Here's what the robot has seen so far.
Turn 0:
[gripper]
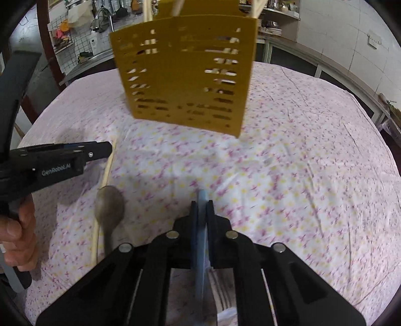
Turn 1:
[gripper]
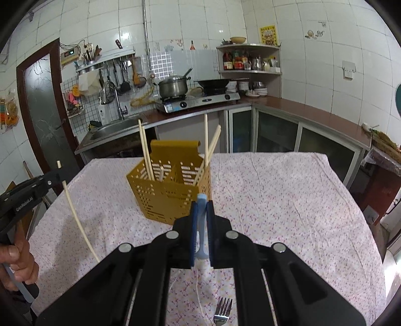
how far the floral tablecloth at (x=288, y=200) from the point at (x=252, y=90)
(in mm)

~1716 millimetres

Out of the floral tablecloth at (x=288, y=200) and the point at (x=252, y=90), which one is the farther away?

the point at (x=252, y=90)

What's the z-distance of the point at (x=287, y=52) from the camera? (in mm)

~1164 millimetres

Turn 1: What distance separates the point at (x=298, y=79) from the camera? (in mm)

~1228 millimetres

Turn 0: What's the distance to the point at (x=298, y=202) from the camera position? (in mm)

~124 millimetres

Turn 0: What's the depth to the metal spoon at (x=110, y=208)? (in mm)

~118 millimetres

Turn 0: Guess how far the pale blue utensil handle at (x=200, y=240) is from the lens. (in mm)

~109 millimetres

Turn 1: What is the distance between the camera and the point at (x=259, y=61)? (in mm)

~1343 millimetres

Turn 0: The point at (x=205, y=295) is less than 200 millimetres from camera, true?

yes

